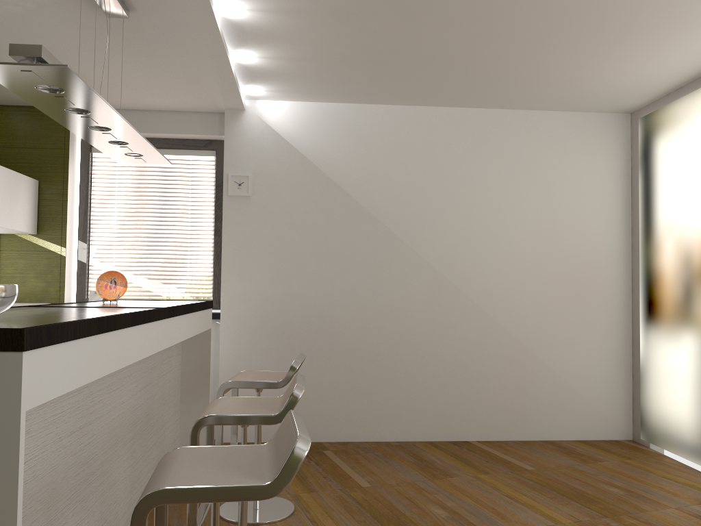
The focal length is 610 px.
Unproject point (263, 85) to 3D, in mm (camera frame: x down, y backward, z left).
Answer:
(-1338, -4573, 652)

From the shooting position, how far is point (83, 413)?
2.38m

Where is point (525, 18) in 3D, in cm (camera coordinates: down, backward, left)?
(-137, -339, -98)

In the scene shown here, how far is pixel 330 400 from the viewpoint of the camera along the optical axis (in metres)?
4.89

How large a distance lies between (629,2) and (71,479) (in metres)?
3.44

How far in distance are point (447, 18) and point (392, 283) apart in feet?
7.23

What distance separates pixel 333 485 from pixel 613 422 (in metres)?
2.62

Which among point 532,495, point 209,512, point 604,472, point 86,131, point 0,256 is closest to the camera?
point 86,131

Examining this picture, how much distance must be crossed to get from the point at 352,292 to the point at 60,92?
2944 millimetres

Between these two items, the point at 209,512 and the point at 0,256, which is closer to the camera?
the point at 209,512

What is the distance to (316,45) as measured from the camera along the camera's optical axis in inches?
150

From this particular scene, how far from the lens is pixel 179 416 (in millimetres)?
4264

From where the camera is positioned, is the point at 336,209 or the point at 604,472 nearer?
the point at 604,472

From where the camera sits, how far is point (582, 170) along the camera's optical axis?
202 inches

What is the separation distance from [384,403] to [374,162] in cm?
197

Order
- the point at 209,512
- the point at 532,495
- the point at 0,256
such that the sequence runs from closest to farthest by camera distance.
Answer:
the point at 209,512 < the point at 532,495 < the point at 0,256

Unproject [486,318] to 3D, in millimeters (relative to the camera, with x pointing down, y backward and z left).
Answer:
(455, -5012, -1122)

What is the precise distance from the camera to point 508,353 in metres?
5.01

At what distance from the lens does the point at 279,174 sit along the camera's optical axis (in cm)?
492

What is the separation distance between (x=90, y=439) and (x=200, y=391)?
6.02ft

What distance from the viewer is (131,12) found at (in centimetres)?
319

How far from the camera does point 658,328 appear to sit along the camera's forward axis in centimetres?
469

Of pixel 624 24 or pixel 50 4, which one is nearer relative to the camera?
pixel 50 4
